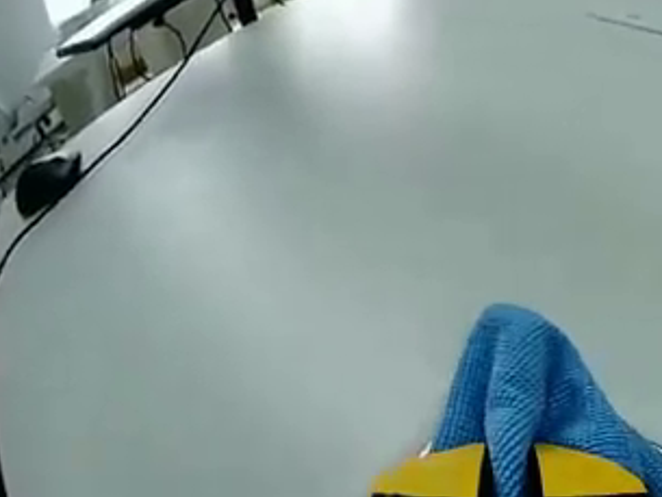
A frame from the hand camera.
From the lens, the spot at pixel (385, 343) is about 16.8 centimeters away.
From the viewpoint, the spot at pixel (228, 170) is farther than the spot at pixel (294, 372) by approximately 12.9 centimeters.
Along the optical axis, the spot at pixel (137, 417) is offset behind the spot at pixel (535, 298) by 2.8 centimeters.
Depth-wise, of the spot at pixel (567, 144) and the spot at pixel (268, 87), the nearer is the spot at pixel (567, 144).
